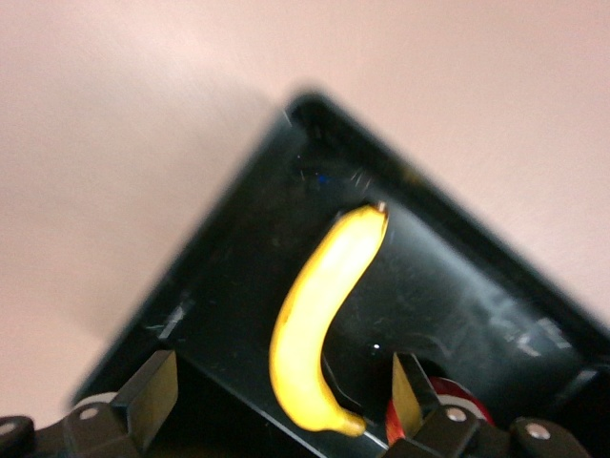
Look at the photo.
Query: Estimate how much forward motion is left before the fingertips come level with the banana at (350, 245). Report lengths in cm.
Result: 8.7 centimeters.
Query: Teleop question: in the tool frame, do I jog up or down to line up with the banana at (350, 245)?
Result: Up.
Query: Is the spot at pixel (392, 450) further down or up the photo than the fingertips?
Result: Down.
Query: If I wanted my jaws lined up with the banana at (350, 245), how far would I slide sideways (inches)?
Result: Right: 1.5 inches.
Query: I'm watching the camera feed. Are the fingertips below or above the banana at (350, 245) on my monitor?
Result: Below.
